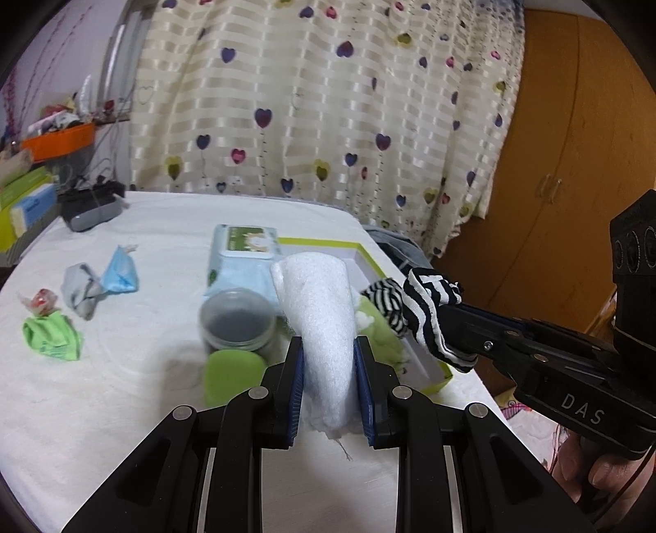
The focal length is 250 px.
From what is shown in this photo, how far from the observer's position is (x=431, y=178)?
90.6 cm

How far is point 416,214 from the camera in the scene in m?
0.991

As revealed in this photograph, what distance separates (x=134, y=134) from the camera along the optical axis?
0.432m

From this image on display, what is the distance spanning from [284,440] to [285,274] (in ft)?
0.295

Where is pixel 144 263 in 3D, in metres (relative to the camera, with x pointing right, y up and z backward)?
(-0.273, 0.023, -0.306)

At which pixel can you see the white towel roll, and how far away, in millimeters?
(324,312), 121 millimeters

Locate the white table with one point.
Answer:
[103,410]

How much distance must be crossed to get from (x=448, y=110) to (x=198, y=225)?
91.8cm

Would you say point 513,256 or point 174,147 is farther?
point 513,256

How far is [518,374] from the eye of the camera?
74 millimetres

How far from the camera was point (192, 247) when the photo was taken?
368mm

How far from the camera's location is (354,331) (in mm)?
122

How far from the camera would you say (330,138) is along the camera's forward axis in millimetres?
721

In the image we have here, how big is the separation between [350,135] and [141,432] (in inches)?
33.52

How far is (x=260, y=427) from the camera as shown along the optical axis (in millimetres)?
66

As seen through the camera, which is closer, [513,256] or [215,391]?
[215,391]

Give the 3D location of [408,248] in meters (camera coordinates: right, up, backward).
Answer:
(0.286, 0.106, -0.852)

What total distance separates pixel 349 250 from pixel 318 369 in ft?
1.164

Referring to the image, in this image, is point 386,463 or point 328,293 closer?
point 328,293
